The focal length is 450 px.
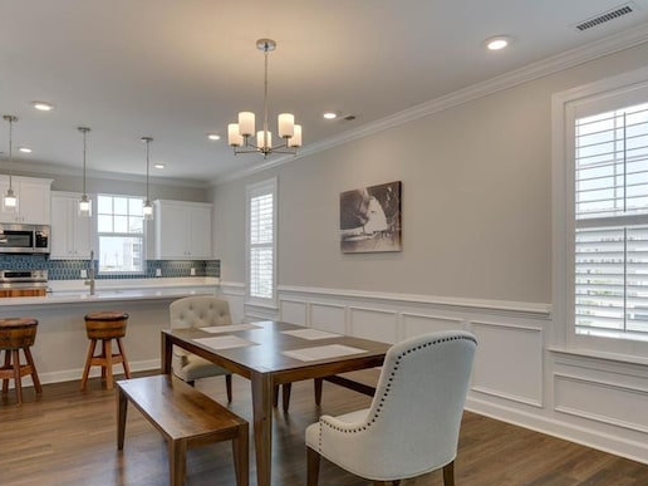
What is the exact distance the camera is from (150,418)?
91.2 inches

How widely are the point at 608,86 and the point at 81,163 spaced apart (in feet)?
20.9

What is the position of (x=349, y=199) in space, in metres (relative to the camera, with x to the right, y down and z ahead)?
(0.28, -0.48, 4.94)

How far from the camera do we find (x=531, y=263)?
11.1 ft

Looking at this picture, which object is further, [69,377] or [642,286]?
[69,377]

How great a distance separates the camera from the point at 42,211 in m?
6.14

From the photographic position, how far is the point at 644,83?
9.49 ft

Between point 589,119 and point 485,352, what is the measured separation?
1.88 m

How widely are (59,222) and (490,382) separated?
605 cm

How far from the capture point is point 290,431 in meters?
3.29

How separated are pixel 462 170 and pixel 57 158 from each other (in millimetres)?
5373

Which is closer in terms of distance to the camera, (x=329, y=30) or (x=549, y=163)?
(x=329, y=30)

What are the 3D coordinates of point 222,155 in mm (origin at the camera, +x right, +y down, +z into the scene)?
(-1366, -1182, 5952)

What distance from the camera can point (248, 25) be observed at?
8.78ft

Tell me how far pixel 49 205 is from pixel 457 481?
6.26 m

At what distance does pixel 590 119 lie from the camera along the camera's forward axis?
3125mm

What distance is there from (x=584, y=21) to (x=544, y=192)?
112cm

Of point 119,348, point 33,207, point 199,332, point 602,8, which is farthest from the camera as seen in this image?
point 33,207

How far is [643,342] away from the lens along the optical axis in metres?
2.86

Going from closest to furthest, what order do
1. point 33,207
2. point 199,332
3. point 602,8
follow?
1. point 602,8
2. point 199,332
3. point 33,207

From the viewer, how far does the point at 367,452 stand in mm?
1913

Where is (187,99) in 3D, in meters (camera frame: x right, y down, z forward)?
(-1.20, -1.26, 3.89)

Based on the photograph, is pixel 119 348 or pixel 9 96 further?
pixel 119 348
